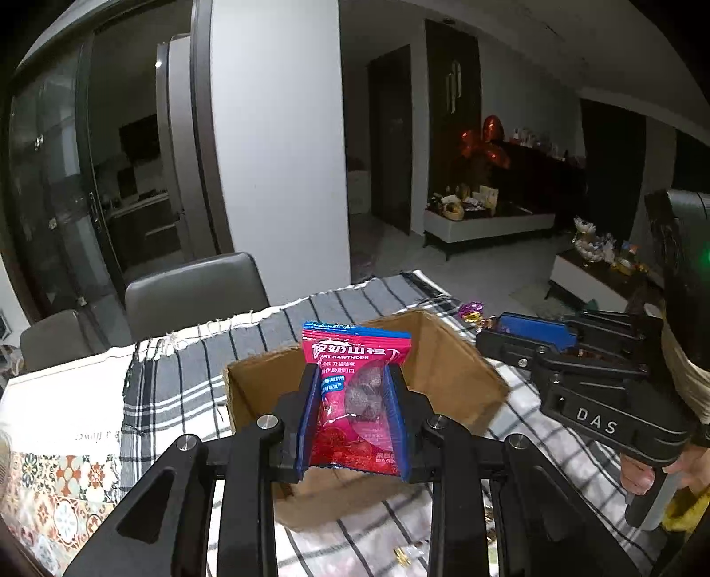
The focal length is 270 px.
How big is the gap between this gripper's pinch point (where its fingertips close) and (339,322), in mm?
408

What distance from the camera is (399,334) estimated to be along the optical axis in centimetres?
14.0

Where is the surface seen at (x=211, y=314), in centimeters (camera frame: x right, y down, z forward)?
(-32.7, 3.0, 57.5)

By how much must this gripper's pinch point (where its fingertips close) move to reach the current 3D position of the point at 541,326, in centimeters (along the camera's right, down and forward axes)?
(12.1, -1.9, 1.3)

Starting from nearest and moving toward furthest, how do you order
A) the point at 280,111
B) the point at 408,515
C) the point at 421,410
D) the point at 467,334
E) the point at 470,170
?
1. the point at 421,410
2. the point at 408,515
3. the point at 467,334
4. the point at 280,111
5. the point at 470,170

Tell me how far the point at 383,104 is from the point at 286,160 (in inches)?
85.27

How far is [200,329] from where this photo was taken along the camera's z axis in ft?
1.725

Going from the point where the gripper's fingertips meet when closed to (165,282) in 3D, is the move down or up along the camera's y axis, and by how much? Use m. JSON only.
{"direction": "up", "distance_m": 0.082}

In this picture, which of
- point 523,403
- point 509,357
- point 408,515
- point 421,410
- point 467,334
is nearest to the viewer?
point 421,410

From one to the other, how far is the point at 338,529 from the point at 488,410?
0.690 feet

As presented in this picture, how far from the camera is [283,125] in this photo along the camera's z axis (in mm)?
995

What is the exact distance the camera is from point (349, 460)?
100 mm

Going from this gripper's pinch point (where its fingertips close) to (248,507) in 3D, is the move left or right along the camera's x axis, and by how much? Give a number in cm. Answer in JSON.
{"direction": "left", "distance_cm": 2.4}

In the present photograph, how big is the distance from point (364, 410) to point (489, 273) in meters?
2.344

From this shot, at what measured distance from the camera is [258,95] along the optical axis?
0.872 meters

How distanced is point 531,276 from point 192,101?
274.2 centimetres

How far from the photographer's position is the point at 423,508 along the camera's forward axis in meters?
0.242

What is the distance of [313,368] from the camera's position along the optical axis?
114 millimetres

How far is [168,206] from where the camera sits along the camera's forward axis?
2408 millimetres

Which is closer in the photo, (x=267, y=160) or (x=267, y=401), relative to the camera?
(x=267, y=401)

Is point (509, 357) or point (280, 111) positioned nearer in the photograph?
point (509, 357)

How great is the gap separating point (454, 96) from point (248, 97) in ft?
6.158

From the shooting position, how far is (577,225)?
55.42 inches

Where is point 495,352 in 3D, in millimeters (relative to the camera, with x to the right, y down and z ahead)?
(86, 30, 145)

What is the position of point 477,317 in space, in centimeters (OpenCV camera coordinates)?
(8.8, 1.1, 17.6)

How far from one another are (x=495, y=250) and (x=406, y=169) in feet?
4.053
